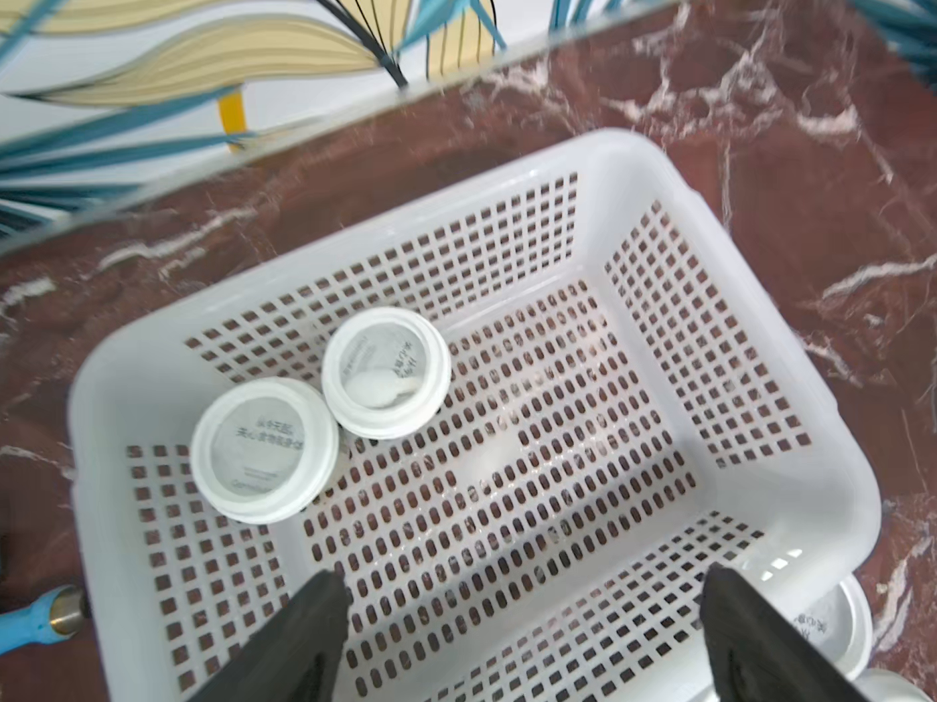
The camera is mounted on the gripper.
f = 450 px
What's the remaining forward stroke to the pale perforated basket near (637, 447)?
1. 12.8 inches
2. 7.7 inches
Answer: 2.
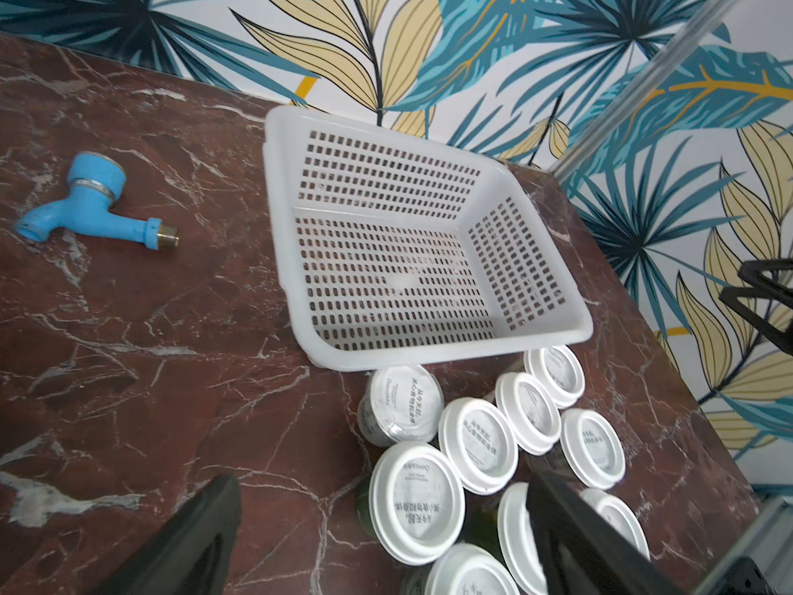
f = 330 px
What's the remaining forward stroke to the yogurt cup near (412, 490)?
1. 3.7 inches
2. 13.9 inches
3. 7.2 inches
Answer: 1.
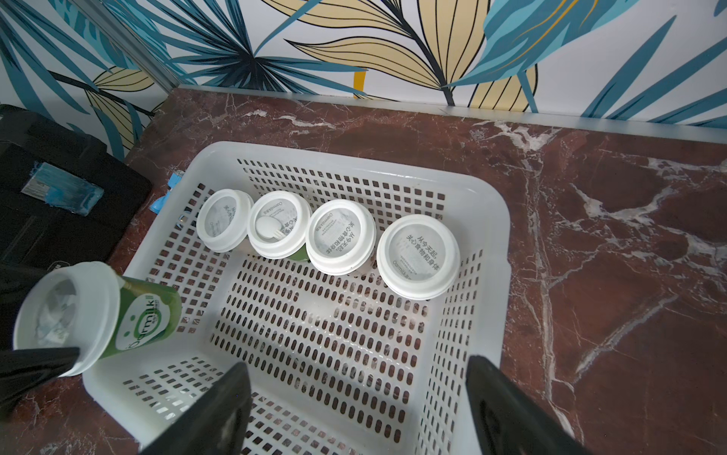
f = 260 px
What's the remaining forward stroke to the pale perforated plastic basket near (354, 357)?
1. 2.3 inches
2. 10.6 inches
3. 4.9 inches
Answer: 3.
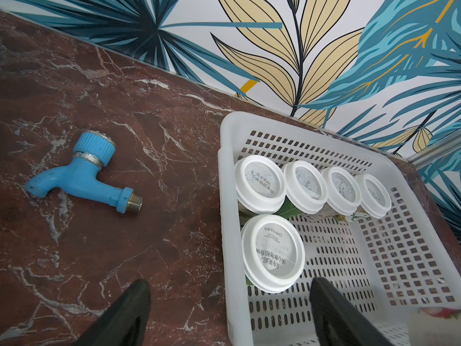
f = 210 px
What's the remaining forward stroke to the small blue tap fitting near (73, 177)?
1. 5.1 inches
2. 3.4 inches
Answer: 1.
